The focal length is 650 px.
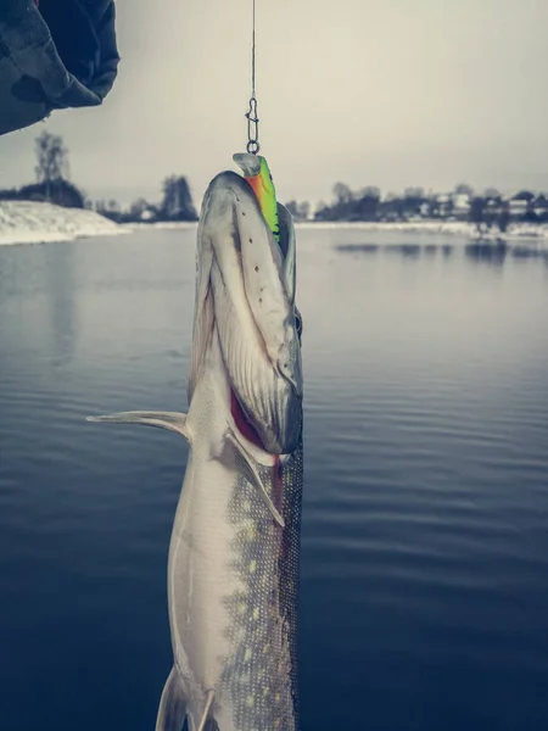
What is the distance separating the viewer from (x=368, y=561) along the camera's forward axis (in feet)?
22.0

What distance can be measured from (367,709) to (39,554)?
3.77 m

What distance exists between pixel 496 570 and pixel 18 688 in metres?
4.58

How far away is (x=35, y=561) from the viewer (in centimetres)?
673

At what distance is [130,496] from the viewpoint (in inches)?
324

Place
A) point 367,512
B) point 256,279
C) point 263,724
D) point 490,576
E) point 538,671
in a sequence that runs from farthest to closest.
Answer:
1. point 367,512
2. point 490,576
3. point 538,671
4. point 263,724
5. point 256,279

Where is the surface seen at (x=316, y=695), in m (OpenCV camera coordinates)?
(0.32, 2.54, 5.02)

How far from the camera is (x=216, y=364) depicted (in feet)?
8.71

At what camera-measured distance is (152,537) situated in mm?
7188

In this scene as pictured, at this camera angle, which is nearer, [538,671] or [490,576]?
[538,671]

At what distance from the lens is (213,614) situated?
2.82 m

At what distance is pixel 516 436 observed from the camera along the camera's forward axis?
1077cm

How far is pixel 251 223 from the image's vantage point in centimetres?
245

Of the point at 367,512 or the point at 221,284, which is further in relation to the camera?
the point at 367,512

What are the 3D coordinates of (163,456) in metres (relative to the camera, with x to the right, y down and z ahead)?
(-1.61, 1.33, 9.55)

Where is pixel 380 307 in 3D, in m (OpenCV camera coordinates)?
(3.99, -2.16, 24.39)

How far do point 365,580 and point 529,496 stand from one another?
3.26m

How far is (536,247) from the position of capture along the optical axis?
64312mm

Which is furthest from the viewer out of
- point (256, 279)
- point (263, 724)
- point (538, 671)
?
point (538, 671)

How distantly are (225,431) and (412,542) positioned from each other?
5035mm

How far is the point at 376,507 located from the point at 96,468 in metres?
3.94

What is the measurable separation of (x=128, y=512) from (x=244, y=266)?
5.97 meters

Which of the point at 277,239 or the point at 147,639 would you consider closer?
the point at 277,239
